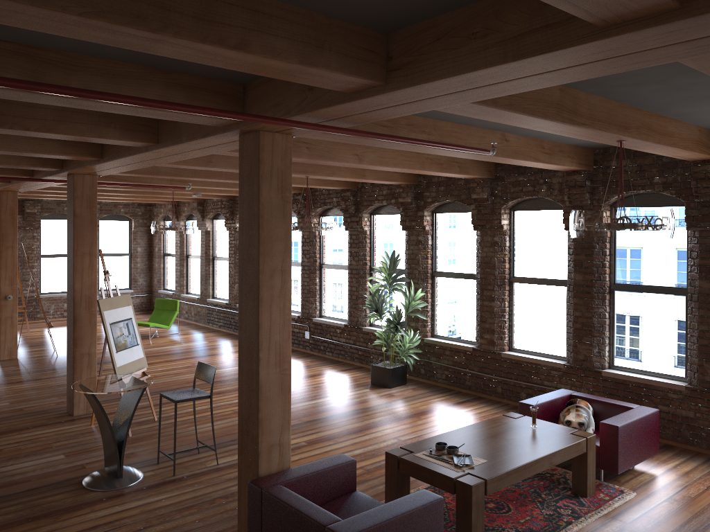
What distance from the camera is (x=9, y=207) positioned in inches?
441

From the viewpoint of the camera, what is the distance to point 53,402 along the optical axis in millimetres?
8439

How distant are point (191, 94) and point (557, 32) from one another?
2.49 meters

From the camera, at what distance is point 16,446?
669 cm

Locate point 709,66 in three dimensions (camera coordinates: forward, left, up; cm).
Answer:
(284, -164, 79)

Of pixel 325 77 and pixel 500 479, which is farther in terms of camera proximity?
pixel 500 479

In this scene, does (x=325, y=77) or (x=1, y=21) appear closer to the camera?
(x=1, y=21)

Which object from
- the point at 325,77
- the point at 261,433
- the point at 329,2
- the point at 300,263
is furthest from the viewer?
the point at 300,263

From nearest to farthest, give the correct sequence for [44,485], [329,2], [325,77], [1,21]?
[1,21] < [329,2] < [325,77] < [44,485]

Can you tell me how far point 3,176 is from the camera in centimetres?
797

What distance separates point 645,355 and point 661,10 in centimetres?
603

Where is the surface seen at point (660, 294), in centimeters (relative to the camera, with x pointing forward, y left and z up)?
(711, -353, -65)

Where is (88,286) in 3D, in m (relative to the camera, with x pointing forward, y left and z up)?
(7.88, 3.42, -0.63)

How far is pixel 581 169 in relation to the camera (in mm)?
7374

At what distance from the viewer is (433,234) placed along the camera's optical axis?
32.0ft

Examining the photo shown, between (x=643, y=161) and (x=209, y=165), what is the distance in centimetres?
507

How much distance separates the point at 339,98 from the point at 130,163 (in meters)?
3.89

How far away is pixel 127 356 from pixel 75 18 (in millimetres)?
5804

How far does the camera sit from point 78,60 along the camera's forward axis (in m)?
3.61

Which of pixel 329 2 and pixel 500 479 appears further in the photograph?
pixel 500 479

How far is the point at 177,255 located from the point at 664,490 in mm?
13438

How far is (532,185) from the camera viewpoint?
816cm

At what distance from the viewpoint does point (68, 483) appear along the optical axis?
18.8 ft
